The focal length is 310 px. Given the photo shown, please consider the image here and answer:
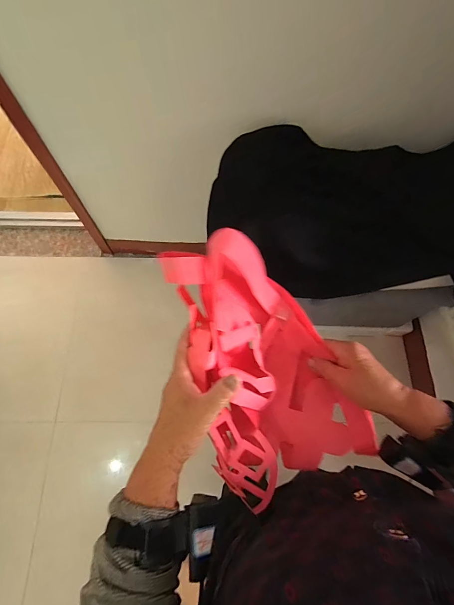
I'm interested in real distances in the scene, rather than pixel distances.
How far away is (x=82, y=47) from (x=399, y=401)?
126.4cm

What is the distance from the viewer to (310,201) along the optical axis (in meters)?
0.931

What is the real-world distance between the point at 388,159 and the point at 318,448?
0.757 meters

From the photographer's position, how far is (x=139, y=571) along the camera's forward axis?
0.893 feet

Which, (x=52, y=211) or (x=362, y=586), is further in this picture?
(x=52, y=211)

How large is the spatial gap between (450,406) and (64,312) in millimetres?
1517

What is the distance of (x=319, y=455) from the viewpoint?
0.420 metres

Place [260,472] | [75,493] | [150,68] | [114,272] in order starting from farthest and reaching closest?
[114,272] → [75,493] → [150,68] → [260,472]

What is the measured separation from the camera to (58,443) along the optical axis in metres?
1.261

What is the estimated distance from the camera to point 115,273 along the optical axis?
1.491m

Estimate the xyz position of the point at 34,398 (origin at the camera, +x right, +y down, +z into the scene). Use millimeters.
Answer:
(-817, 408, 1308)

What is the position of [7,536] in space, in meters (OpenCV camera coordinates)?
(-0.784, 0.839, 1.100)

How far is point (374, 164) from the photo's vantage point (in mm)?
824

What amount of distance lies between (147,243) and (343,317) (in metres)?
0.981

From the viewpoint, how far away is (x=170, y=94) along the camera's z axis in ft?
3.575

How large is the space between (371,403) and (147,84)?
1206 millimetres

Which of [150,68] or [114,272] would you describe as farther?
[114,272]

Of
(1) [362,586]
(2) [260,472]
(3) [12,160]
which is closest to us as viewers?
(1) [362,586]

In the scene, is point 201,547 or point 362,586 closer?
point 362,586

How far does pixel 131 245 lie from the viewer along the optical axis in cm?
144.8

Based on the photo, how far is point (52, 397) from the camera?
1.318m

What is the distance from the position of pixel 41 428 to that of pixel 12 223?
99.8 cm

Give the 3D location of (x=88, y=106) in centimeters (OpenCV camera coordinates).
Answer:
(-46.9, -66.3, 104.0)
